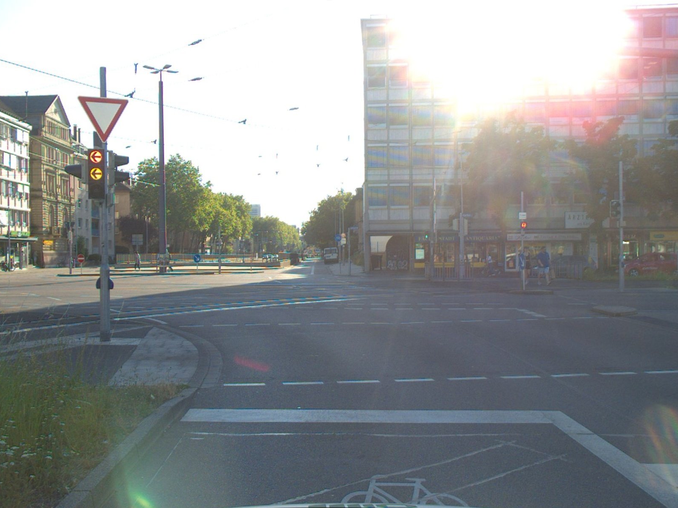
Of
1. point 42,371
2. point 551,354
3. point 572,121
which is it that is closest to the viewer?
point 42,371

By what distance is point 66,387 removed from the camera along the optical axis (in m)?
5.70

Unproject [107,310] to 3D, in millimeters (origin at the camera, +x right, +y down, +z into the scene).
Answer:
(-6214, 1451, 18306)

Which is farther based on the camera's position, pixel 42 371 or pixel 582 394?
pixel 582 394

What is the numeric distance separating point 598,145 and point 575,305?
31.9 m

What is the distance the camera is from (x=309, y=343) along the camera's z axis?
11.6m

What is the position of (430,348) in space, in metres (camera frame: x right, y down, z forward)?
(1.48, 1.46, 11.16)

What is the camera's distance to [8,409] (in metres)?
4.99

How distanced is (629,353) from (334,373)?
4.89m

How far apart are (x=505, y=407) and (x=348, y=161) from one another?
905 inches

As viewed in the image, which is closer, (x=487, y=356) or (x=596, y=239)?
(x=487, y=356)

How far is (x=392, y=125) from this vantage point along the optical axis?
5532 cm

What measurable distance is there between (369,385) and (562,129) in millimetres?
51033

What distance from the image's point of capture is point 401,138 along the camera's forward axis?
55.3 m

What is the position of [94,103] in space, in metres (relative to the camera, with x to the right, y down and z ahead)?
(-4.12, -2.42, 11.45)

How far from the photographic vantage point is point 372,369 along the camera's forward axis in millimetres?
9090

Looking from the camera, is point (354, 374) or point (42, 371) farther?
point (354, 374)

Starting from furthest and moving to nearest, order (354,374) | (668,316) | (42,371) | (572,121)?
(572,121)
(668,316)
(354,374)
(42,371)

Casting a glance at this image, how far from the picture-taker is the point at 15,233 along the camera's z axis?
74.5 meters

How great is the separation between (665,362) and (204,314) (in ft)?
35.3

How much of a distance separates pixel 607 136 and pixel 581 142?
5644 millimetres

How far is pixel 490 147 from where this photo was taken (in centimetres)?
5076

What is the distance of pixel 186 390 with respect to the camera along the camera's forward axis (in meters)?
7.46
